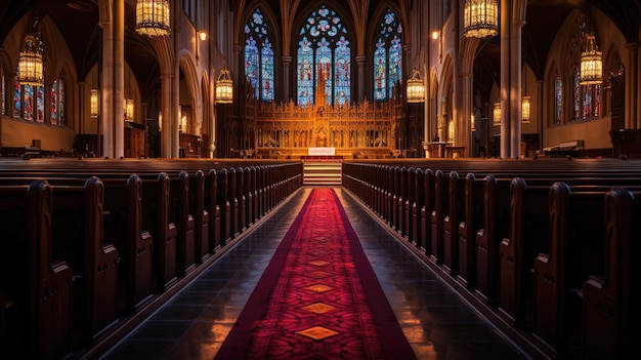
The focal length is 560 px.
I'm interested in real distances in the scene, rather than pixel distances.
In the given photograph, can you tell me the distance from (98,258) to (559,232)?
7.43 ft

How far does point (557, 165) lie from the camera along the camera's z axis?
21.7ft

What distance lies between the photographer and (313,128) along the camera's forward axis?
102 feet

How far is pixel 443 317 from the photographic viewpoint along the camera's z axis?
3516 mm

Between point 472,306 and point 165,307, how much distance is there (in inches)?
80.2

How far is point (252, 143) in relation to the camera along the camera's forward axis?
3047 cm

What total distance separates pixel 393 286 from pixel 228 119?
2616 cm

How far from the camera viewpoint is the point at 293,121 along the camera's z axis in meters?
31.2

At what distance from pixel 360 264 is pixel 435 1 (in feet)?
71.8

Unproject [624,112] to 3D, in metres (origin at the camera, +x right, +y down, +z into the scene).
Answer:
(9.98, -2.22, 18.50)

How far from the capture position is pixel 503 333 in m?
3.13

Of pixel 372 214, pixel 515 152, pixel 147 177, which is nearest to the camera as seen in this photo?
pixel 147 177

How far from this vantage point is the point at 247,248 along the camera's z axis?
20.4 feet

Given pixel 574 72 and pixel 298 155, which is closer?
pixel 574 72

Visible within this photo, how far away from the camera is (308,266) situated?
200 inches

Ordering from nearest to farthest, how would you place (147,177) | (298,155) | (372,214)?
(147,177), (372,214), (298,155)

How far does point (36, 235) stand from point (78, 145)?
25666 mm

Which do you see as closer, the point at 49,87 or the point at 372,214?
the point at 372,214

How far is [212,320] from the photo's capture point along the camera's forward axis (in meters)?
3.42

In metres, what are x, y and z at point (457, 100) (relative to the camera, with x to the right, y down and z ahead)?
(4.95, -2.89, 20.38)

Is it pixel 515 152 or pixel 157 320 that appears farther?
pixel 515 152

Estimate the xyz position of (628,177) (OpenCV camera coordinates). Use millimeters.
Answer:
(2039, -14, 3729)

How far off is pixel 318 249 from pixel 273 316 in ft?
8.41
